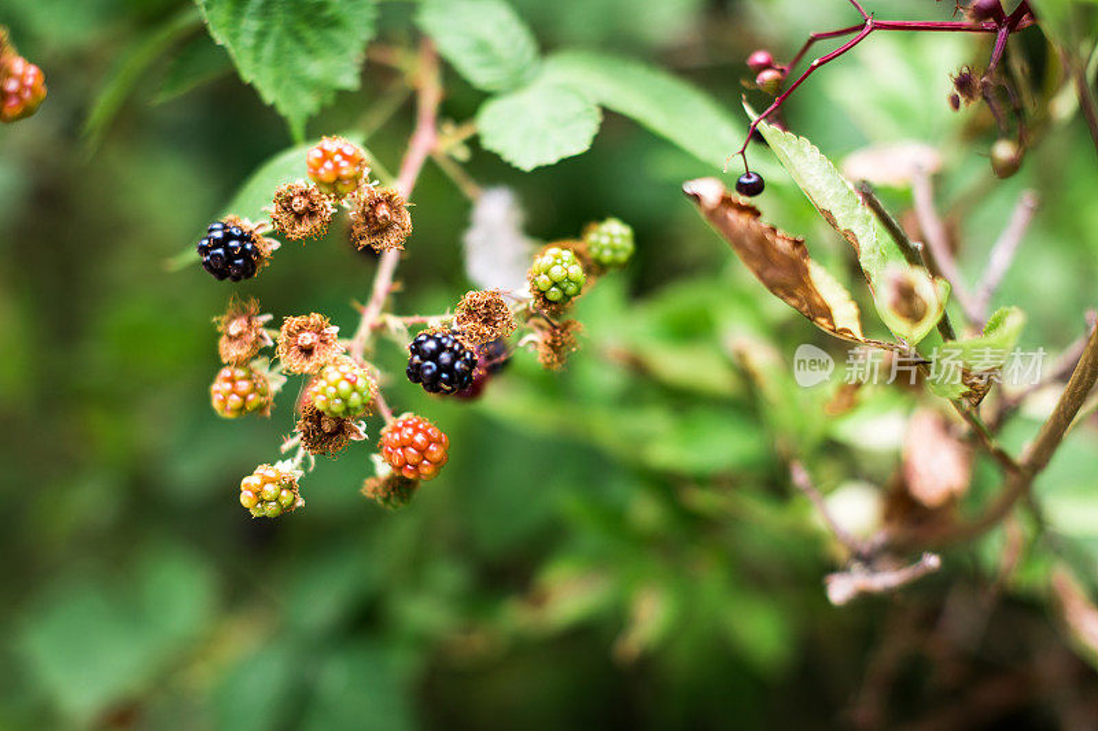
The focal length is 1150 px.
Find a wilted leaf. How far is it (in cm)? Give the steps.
Position in the image: (850, 222)
Edges: (748, 107), (929, 329)
Size in pixels = sqrt((929 - 748)**2 + (329 - 107)**2) = 286 px
Real size ~ 5.6 cm
Distance = focal length * real size / size in pixels = 1150 * 5.6 / 286 = 22.5 cm
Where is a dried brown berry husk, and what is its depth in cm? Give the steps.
Position in the image: (242, 331)
Edges: (235, 364), (249, 298)
Size in pixels = sqrt((249 - 235)**2 + (364 - 298)**2) = 67 px
Real size ~ 1.4 cm
Distance = focal length * real size / size in pixels = 1150 * 1.4 / 67 = 24.0 cm
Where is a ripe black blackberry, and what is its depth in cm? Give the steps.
Position in the image: (441, 362)
Edges: (408, 347), (471, 377)
Size in pixels = sqrt((471 - 408)**2 + (377 - 347)**2) = 70 px
Real size ~ 1.4 cm
Distance = focal length * real size / size in pixels = 1150 * 1.4 / 70 = 23.0 cm
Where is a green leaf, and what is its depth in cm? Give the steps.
Position in the image: (651, 103)
Edges: (552, 56), (739, 144)
Size in pixels = sqrt((739 - 552)**2 + (144 - 56)**2) = 207 px
Real size ~ 5.2 cm
Distance = focal length * real size / size in pixels = 1150 * 5.2 / 207 = 28.9 cm
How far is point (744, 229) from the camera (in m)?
0.23
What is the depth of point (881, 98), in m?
0.39
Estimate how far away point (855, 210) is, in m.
0.22
